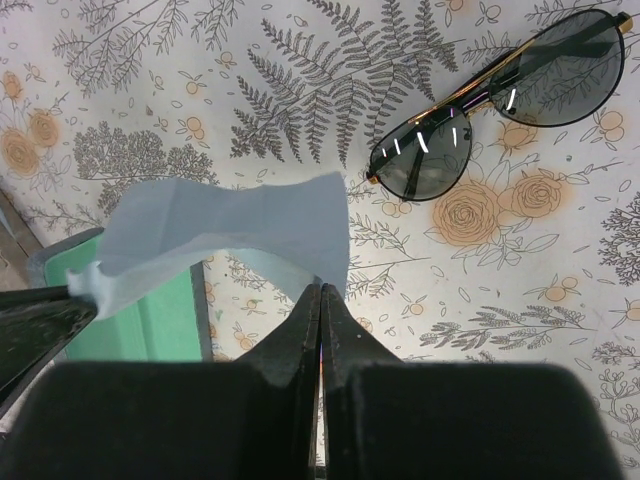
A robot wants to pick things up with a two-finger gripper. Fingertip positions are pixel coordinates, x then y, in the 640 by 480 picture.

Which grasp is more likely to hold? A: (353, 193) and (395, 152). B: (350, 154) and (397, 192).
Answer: A

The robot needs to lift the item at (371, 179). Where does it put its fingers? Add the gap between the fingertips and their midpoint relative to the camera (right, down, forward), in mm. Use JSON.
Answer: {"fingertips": [[354, 176], [481, 147]], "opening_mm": 78, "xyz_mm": [56, -50, 241]}

